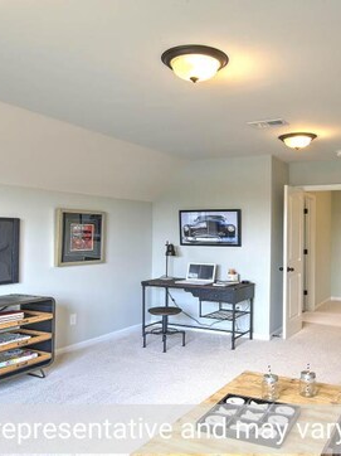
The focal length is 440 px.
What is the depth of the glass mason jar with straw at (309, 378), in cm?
247.9
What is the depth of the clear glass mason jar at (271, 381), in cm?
244.5
